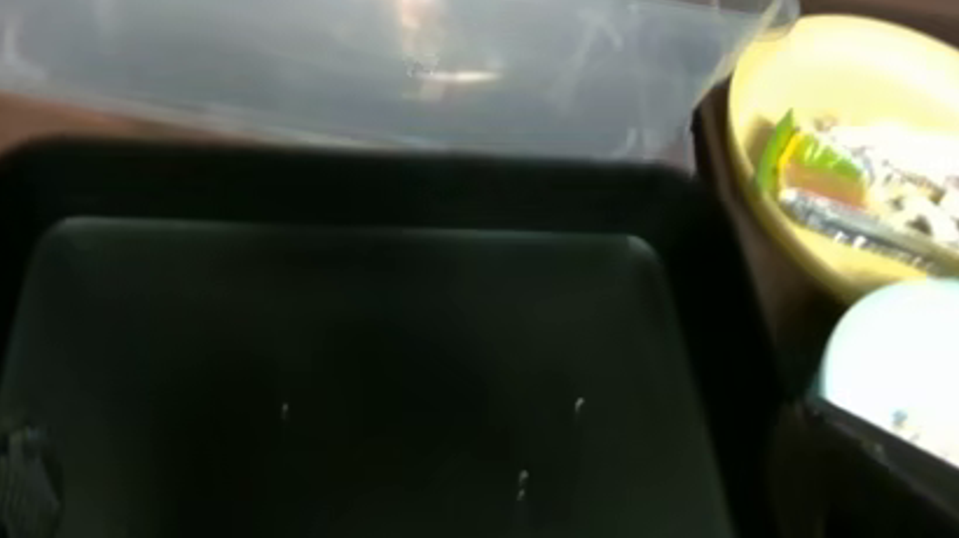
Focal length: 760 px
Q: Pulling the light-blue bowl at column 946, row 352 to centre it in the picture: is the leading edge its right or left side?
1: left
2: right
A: 1
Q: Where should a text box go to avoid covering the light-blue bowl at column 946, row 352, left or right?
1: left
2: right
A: 1
